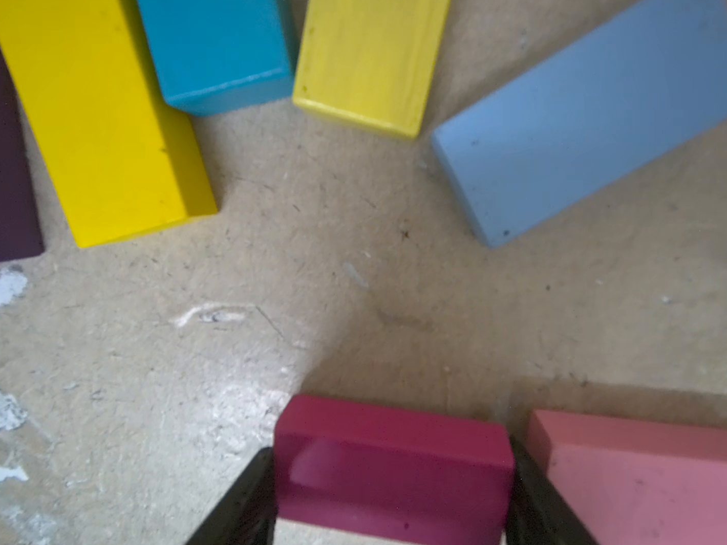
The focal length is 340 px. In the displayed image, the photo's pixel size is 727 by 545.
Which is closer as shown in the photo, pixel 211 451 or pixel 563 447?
pixel 563 447

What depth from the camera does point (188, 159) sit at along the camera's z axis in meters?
0.088

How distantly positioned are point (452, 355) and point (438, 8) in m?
0.079

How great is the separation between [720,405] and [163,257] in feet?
0.535

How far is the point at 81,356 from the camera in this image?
11.1 centimetres

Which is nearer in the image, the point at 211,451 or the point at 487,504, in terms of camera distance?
the point at 487,504

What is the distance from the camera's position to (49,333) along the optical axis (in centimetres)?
11.1

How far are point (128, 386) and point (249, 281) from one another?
0.168 feet

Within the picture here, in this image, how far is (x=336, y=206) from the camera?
3.69 inches

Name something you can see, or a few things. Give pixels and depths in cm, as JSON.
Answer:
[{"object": "pink block", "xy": [660, 488], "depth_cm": 8.3}, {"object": "magenta block", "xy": [392, 473], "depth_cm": 8.6}]

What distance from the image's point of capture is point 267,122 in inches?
3.60

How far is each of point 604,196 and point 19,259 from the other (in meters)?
0.156

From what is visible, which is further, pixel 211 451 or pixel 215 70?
pixel 211 451

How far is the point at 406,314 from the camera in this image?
97mm

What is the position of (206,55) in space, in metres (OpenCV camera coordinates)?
(-0.034, -0.044, 0.076)

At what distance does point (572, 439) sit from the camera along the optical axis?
0.085 meters

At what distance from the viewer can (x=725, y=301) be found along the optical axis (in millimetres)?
87

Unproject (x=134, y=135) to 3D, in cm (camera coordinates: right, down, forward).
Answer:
(-5.1, -2.9, 8.1)
